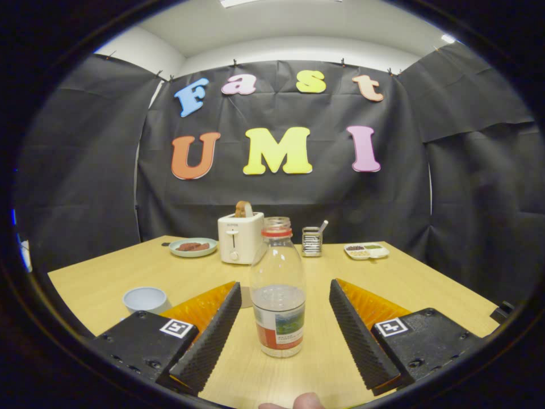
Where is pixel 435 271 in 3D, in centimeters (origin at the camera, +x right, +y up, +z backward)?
(44.3, -20.6, -32.9)

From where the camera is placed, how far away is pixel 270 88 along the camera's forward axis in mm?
954

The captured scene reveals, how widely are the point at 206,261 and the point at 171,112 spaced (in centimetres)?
121.6

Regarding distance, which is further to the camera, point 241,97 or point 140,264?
point 241,97

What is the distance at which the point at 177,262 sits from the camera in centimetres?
52.2

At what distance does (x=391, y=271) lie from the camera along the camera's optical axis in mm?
398

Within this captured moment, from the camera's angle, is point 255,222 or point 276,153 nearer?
point 255,222

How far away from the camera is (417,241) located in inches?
31.17

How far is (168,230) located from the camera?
39.59 inches

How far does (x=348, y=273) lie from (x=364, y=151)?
72.0cm

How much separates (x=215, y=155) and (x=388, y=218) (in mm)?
999

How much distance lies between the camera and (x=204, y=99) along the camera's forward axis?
101.5cm

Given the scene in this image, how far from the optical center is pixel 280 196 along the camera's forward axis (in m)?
0.883

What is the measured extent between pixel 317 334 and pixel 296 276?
16.7 cm

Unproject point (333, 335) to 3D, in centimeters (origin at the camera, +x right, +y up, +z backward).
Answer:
(9.0, -23.1, -20.6)

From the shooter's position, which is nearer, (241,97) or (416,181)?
(416,181)

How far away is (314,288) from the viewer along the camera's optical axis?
14.55 inches

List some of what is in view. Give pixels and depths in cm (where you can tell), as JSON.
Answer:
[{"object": "clear plastic bottle", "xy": [278, 292]}, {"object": "smooth wooden table", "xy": [427, 283], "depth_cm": 28.5}]
